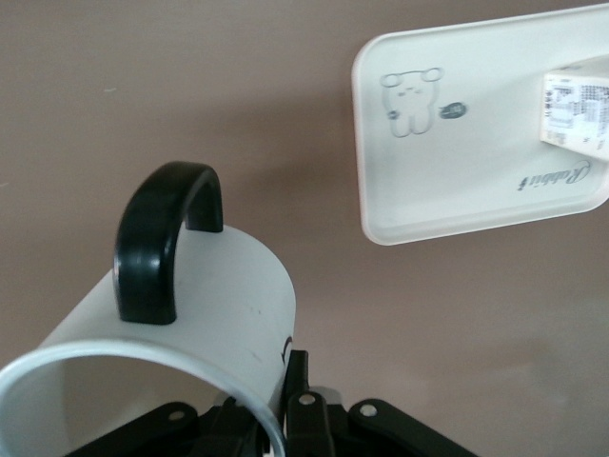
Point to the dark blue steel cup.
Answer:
No dark blue steel cup in view.
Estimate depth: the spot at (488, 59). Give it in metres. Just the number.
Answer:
0.356
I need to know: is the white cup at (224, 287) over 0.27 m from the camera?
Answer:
No.
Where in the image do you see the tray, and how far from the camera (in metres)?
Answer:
(457, 144), 0.392 m
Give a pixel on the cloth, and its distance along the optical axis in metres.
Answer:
Not in frame.
